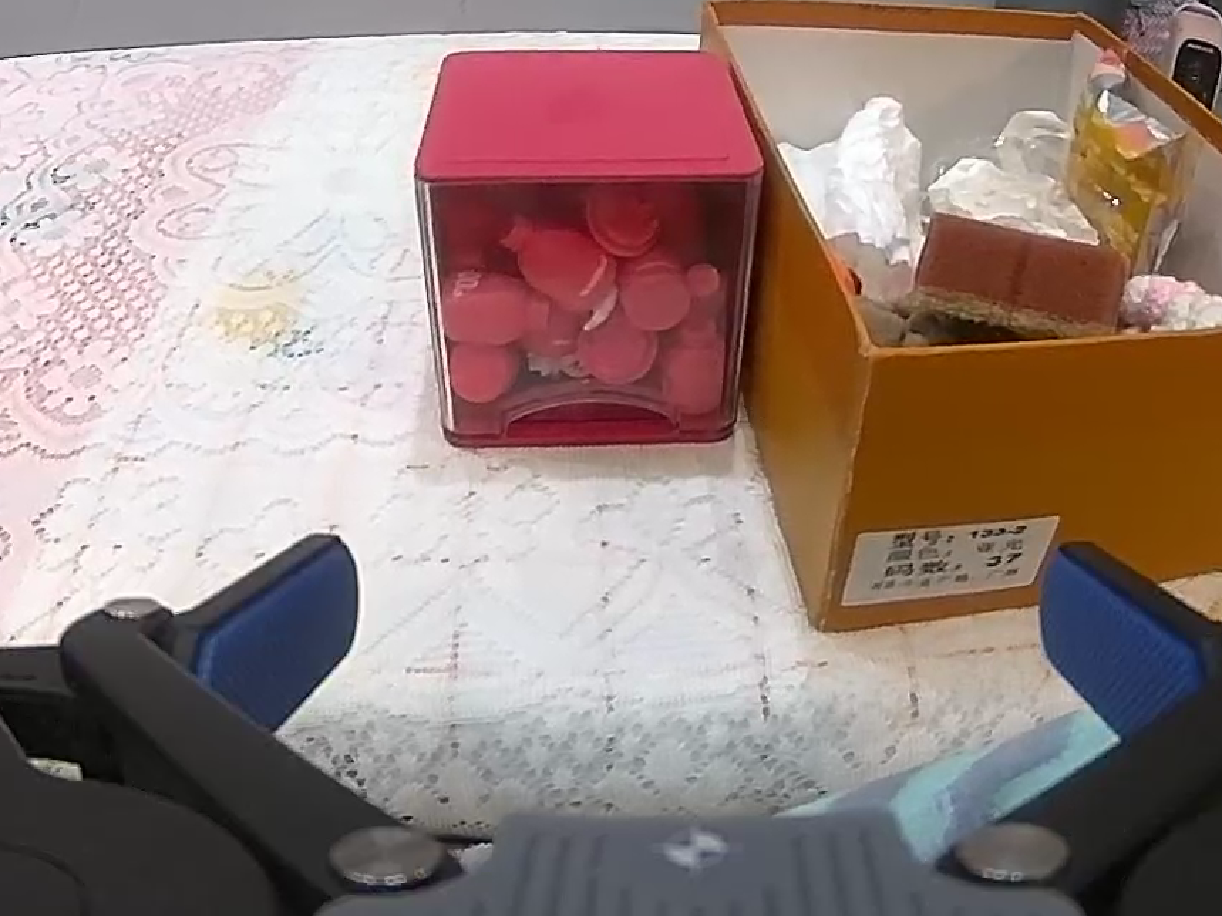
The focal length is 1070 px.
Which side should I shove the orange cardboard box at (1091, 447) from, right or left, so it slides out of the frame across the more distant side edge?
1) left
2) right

2

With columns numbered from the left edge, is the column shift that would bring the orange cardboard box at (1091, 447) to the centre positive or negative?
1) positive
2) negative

2

